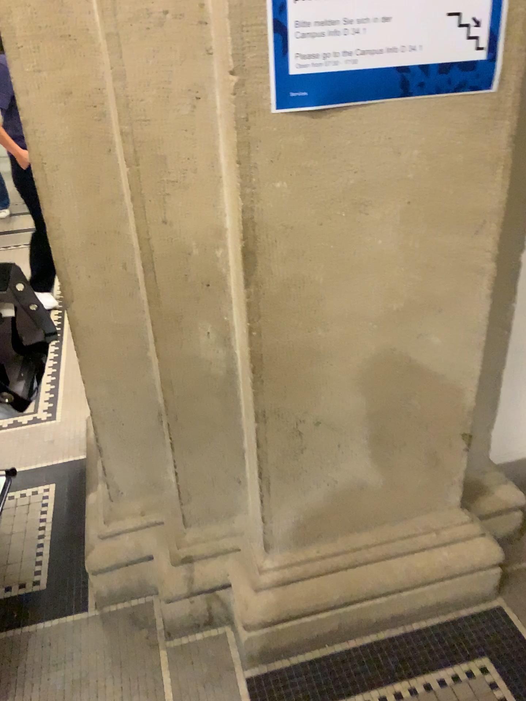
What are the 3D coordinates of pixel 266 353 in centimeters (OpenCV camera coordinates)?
(0, 1, 118)

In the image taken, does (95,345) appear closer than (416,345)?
No

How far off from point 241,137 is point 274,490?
79 cm

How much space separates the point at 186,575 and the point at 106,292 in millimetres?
755

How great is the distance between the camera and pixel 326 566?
4.85 ft

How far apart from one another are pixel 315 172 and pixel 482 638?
4.16 feet

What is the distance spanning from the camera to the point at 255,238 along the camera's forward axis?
3.51 feet

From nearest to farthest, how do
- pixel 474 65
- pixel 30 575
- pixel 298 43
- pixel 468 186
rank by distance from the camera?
pixel 298 43 → pixel 474 65 → pixel 468 186 → pixel 30 575

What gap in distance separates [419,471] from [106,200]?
3.22 ft

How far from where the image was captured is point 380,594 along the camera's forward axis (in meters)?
1.51

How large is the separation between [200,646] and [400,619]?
538mm

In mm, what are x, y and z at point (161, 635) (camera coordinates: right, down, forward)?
(-276, 773, 1572)

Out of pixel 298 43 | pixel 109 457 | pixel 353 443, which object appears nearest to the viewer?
pixel 298 43

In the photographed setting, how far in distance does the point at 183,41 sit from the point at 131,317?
24.5 inches

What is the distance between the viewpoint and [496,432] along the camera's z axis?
1.83m

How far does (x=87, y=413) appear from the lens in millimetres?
2027

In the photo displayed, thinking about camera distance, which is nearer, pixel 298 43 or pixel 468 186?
pixel 298 43

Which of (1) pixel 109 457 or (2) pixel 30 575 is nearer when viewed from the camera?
(1) pixel 109 457

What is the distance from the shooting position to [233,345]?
4.30 feet

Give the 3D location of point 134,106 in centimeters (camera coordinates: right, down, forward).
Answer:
(-23, -43, 105)

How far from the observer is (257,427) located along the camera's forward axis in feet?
4.14

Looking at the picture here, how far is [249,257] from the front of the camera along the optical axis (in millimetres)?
1093

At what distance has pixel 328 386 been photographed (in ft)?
4.15
